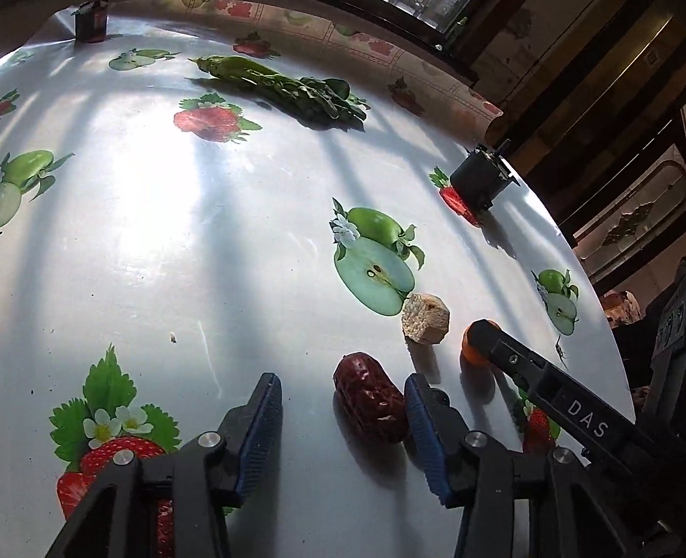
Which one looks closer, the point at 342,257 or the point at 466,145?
the point at 342,257

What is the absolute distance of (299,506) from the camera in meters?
0.097

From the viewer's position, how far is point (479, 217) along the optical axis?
32.3cm

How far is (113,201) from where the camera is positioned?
0.427ft

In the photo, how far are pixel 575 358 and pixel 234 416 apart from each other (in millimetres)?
345

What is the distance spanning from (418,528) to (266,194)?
20.8cm

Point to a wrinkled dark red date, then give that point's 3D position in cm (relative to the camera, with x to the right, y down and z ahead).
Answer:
(370, 398), at (1.1, 4.7, 11.4)

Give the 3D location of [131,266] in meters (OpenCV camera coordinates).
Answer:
(-0.100, -0.008, 0.119)

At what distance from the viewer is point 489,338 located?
0.157 metres

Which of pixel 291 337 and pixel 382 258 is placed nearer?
pixel 291 337

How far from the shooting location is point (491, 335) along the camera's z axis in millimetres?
156

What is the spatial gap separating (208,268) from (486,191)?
29.8 cm

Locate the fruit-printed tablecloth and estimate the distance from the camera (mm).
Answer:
[146,264], 123 mm

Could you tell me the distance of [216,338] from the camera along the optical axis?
122mm

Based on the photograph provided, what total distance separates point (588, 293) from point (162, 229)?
44.3 centimetres

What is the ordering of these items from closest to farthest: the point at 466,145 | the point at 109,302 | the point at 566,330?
the point at 109,302 < the point at 566,330 < the point at 466,145

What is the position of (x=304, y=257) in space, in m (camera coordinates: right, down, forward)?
(-0.022, -0.012, 0.169)

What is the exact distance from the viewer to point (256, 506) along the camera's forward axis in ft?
0.296

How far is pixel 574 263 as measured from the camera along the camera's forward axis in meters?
0.327
